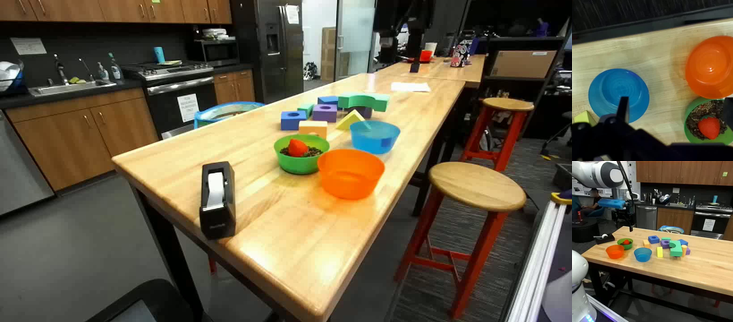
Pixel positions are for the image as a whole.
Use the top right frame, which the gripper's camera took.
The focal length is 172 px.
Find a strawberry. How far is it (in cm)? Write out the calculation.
Pixel: (709, 128)
Endpoints: (709, 117), (709, 138)
Span in pixels = 138 − 117 = 21 px
Actual span ≈ 4.5 cm
Depth = focal length × actual span ÷ span in pixels = 172 × 4.5 ÷ 21 = 36.9 cm
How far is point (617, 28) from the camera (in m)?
1.21
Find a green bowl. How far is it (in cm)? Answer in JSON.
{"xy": [692, 136], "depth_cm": 38.4}
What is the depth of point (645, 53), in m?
0.35
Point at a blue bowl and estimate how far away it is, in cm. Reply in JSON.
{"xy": [617, 87], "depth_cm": 37.4}
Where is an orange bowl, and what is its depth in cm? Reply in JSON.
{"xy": [717, 68], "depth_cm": 36.1}
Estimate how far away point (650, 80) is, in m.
0.37
